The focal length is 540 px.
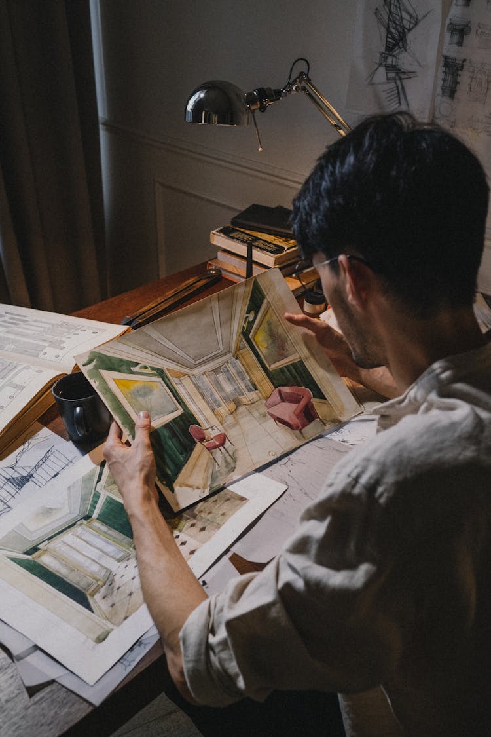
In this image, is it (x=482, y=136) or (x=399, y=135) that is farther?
(x=482, y=136)

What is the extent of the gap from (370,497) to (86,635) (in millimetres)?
352

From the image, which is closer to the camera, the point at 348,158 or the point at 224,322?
the point at 348,158

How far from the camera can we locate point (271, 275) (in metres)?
1.00

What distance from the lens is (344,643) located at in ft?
1.64

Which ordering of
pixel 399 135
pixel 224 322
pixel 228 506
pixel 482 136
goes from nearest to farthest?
pixel 399 135, pixel 228 506, pixel 224 322, pixel 482 136

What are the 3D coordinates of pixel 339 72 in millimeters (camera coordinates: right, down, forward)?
(242, -761, 1391)

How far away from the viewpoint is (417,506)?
0.48 m

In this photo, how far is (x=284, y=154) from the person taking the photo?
1592 millimetres

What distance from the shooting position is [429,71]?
1.23m

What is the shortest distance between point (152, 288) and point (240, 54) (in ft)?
2.58

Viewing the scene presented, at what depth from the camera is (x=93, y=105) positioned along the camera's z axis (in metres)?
1.92

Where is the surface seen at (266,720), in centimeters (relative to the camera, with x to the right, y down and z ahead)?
(3, 48, 73)

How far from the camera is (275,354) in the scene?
96 centimetres

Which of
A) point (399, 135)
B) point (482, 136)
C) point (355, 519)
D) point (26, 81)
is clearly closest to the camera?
point (355, 519)

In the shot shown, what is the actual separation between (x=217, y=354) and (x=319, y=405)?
197mm

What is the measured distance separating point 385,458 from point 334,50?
1266mm

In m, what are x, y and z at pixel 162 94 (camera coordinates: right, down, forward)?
(-0.29, -0.95, 1.87)

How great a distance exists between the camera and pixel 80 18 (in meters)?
1.77

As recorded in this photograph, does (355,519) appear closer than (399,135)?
Yes

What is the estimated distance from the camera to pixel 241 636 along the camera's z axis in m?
0.52

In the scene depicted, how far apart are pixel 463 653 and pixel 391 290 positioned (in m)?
0.38

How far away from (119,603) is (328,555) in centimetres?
27
